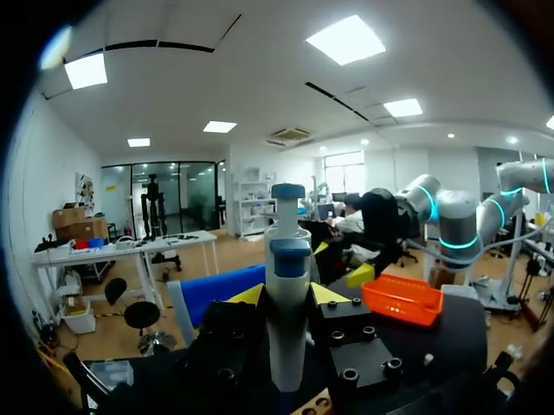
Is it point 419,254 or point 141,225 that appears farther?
point 141,225

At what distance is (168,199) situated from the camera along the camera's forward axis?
473.2cm

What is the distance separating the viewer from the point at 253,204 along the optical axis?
15.964ft

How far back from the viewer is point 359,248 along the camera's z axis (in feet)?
5.923

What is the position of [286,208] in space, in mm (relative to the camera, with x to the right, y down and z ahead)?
(1, -4, 92)

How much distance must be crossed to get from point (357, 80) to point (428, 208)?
7.717ft

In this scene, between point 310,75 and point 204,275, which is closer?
point 310,75

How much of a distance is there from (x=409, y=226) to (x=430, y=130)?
4140 millimetres

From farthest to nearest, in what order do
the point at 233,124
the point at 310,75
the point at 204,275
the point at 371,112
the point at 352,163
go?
the point at 352,163, the point at 233,124, the point at 371,112, the point at 204,275, the point at 310,75

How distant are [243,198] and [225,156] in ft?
4.625

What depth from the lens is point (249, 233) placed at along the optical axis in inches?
186.86

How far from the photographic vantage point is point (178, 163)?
486.4cm

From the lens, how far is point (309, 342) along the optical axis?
0.409 meters

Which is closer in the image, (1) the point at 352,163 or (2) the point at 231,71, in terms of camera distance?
(2) the point at 231,71

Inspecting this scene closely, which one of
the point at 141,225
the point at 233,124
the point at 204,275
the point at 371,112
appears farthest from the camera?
the point at 141,225

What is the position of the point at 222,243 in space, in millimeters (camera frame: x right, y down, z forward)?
(-1503, 649, 4185)

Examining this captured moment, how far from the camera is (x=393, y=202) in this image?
0.868ft

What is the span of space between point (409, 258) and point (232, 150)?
4844 millimetres

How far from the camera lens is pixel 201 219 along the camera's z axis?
552.4cm

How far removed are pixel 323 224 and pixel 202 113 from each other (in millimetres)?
2827

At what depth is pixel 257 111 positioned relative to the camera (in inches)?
111.11

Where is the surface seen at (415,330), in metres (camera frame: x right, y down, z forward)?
(0.392, 0.346, 0.368)

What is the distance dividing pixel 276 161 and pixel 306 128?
1880mm
